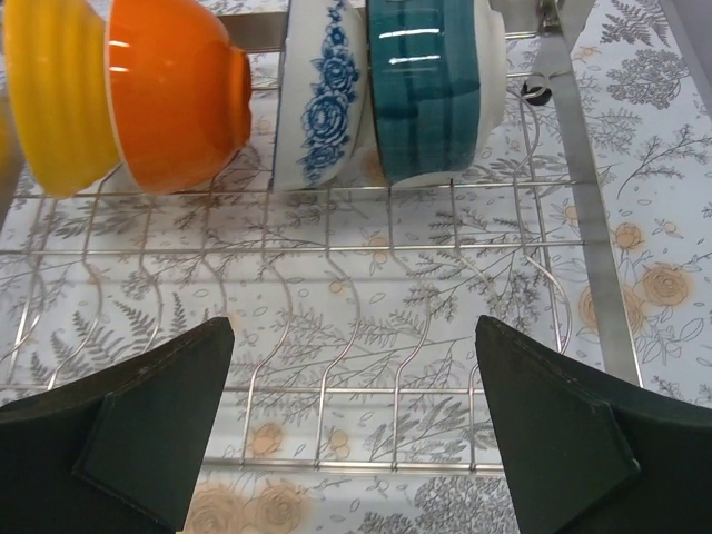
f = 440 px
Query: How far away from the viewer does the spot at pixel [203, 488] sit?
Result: 25.9 cm.
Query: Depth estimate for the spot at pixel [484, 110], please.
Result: 20.4 cm.
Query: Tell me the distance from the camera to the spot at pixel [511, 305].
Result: 28.4 cm.
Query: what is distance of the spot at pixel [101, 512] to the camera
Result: 7.5 cm.
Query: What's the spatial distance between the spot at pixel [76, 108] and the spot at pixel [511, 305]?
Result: 27.2 cm.
